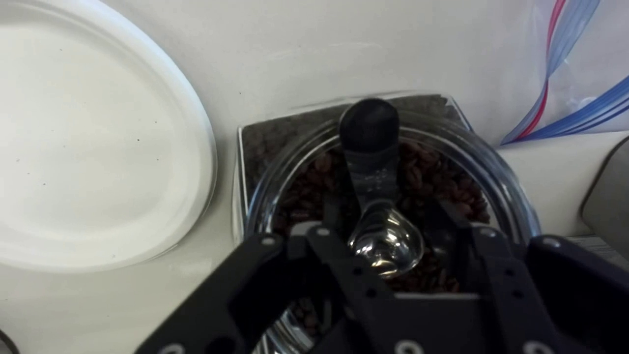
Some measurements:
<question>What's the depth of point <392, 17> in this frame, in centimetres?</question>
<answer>25.1 centimetres.</answer>
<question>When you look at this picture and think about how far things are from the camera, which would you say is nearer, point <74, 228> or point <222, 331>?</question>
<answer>That's point <222, 331>.</answer>
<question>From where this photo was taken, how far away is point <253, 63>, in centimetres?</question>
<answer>Maybe 25.4 centimetres.</answer>
